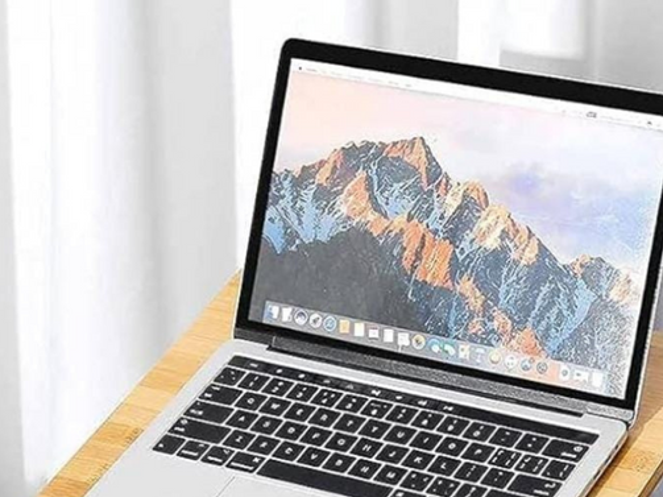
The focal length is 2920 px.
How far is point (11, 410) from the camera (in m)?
2.58
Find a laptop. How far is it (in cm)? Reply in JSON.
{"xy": [411, 342], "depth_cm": 206.7}
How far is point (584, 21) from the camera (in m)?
2.33
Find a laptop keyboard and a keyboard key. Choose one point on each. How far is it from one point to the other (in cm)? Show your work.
Laptop keyboard: pixel (378, 446), depth ≈ 201.6 cm
Keyboard key: pixel (324, 480), depth ≈ 199.4 cm
Offset in the image plane ≈ 4.3 cm
Depth offset = 201.6 - 199.4 = 2.2 cm
Total distance = sqrt(offset in the image plane^2 + depth offset^2) = sqrt(4.3^2 + 2.2^2) = 4.8 cm
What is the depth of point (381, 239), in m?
2.07
